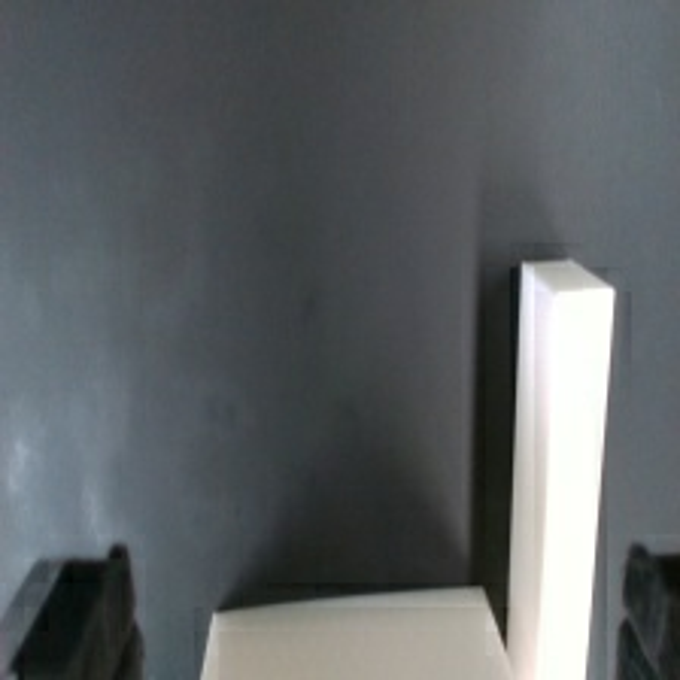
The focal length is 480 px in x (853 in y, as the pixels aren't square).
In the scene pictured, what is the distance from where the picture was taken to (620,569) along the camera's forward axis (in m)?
0.221

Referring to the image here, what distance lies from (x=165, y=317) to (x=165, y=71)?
0.052 m

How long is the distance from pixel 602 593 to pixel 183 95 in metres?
0.218

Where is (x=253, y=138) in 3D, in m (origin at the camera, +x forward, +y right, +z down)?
(0.181, -0.034, -0.042)

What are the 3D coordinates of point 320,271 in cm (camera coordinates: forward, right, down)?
(19.1, -1.0, -1.4)

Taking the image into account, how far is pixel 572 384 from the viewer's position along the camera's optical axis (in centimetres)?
17.2

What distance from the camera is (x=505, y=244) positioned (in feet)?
0.636

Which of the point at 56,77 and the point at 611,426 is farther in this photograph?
the point at 611,426

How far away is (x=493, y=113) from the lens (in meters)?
0.186

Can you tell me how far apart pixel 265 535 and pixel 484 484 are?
0.314 ft

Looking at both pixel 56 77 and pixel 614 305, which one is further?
pixel 614 305

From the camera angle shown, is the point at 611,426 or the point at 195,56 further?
the point at 611,426

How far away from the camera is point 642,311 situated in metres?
0.202

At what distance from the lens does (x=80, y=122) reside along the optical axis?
17.6 centimetres

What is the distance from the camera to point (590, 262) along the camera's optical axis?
19.7cm

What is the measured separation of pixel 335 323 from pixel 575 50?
10.9 cm

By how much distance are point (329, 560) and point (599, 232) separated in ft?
0.448

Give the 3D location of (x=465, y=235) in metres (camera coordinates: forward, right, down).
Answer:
(0.192, 0.049, -0.022)

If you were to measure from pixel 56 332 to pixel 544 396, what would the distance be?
187 millimetres

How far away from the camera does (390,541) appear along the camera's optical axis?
21.1cm

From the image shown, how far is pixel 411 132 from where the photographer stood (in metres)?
0.185
